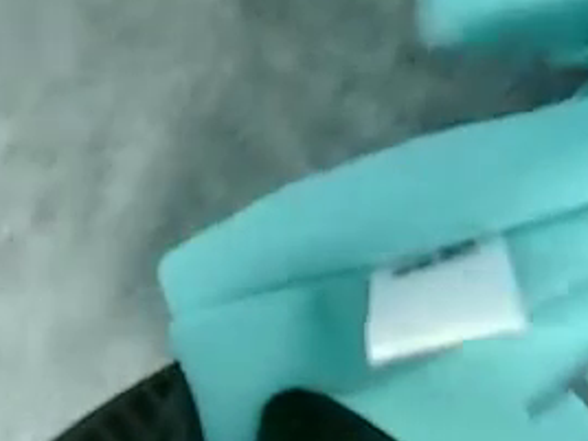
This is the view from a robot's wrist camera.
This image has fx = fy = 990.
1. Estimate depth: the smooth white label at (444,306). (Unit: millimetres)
127mm
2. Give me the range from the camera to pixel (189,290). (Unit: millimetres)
135mm
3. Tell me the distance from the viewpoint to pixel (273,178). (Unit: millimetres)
174mm
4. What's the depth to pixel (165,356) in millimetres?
185mm
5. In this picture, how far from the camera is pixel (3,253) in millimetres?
181mm
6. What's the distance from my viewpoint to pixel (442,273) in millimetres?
129mm
